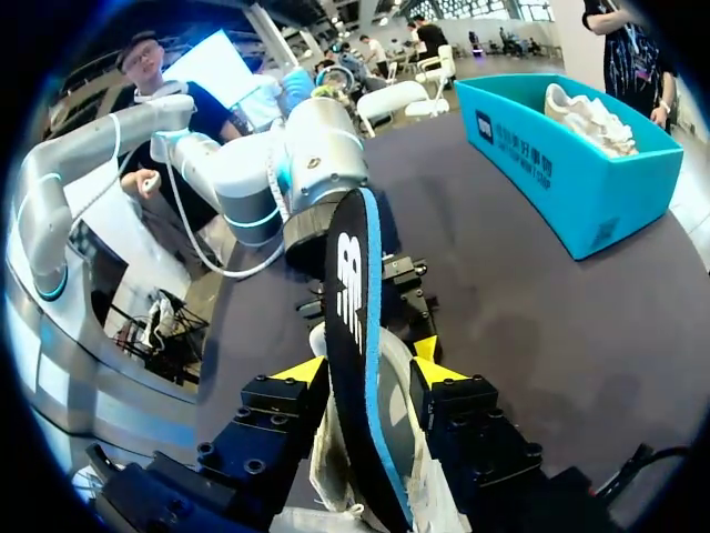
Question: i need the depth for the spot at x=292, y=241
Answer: about 158 millimetres

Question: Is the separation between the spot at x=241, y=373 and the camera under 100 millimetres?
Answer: no

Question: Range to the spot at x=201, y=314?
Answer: about 1943 millimetres

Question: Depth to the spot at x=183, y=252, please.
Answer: about 2203 millimetres

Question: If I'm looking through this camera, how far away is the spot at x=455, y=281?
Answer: about 260 millimetres

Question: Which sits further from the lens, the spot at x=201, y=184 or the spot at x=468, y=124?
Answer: the spot at x=468, y=124

